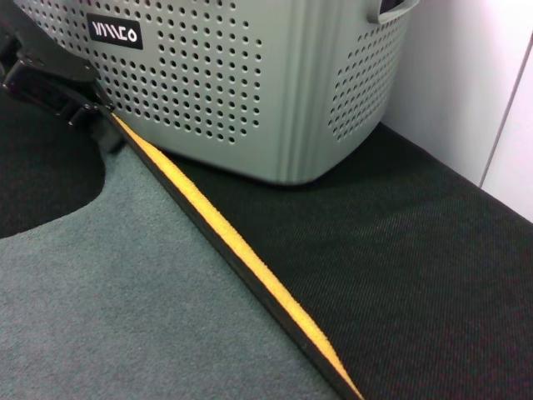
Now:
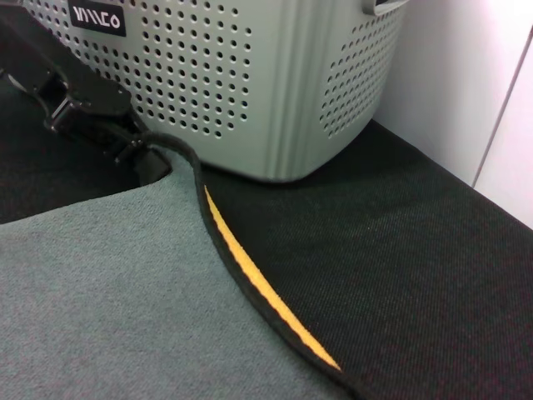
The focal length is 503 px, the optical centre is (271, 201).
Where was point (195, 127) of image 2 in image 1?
[209, 133]
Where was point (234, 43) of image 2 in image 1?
[245, 54]
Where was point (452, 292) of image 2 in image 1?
[459, 286]
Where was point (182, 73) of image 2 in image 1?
[197, 83]
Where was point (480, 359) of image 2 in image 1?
[486, 350]
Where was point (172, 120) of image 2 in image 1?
[188, 127]
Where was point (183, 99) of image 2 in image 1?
[198, 107]
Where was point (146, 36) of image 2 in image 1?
[162, 48]
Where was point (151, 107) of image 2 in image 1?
[168, 116]
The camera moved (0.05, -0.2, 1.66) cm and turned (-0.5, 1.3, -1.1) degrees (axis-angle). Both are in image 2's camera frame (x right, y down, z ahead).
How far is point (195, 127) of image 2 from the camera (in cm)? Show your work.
Match in image 1: (209, 133)
Lens distortion: small
With the camera's turn undone = (209, 133) rotated by (0.5, -1.3, 1.1) degrees = (199, 127)
Shift in x = 199 - 195 = 4 px, too small to triangulate
Estimated depth ~ 40.4 cm
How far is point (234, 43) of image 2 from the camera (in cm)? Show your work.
Match in image 1: (245, 54)
Lens distortion: small
With the camera's turn undone = (245, 54) rotated by (0.5, -1.3, 1.1) degrees = (236, 48)
Shift in y = 48 - 43 = 5 px, too small to triangulate
Estimated depth ~ 35.1 cm
